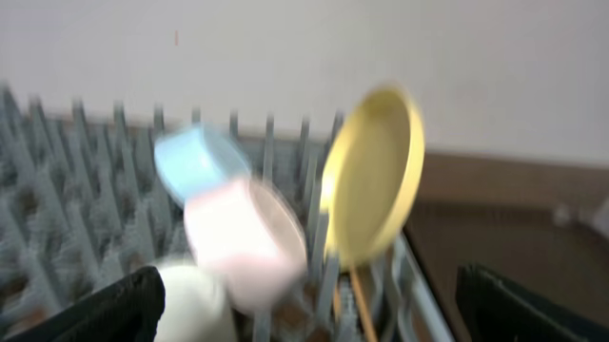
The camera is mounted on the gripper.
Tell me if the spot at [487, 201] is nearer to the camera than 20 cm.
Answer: No
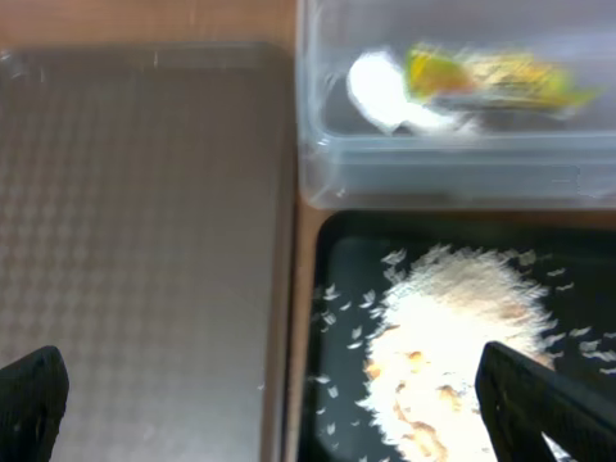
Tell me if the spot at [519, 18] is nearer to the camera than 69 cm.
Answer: Yes
